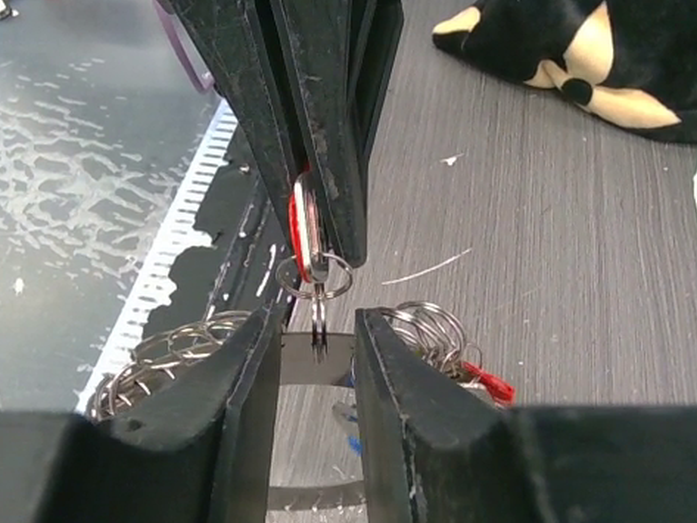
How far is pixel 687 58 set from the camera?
1.569 ft

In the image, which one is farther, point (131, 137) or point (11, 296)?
point (131, 137)

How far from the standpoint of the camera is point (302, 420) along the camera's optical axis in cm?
40.2

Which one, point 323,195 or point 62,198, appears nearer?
point 323,195

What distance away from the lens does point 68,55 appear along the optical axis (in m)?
0.615

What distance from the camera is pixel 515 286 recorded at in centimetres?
45.8

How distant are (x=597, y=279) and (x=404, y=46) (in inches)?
12.57

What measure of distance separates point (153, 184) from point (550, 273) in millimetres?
348

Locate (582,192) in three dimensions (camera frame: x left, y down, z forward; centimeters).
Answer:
(-20.2, -6.0, 50.7)

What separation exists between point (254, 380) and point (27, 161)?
1.756ft

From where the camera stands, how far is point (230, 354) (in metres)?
0.107

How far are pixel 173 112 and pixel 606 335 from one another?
17.17 inches

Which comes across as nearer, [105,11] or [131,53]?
[131,53]

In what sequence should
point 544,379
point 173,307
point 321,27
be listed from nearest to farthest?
point 321,27, point 544,379, point 173,307

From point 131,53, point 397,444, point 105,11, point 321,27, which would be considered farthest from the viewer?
point 105,11

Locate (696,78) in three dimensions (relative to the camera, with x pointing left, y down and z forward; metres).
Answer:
(-0.289, -0.152, 0.486)

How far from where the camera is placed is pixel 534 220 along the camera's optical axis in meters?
0.491

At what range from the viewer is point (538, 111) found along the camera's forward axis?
0.561 metres

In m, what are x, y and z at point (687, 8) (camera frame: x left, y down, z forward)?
(-0.266, -0.199, 0.457)

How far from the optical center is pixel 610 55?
1.638 feet

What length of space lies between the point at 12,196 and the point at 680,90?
0.593 metres

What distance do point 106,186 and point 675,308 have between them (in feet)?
1.583

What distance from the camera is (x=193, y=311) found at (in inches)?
17.54
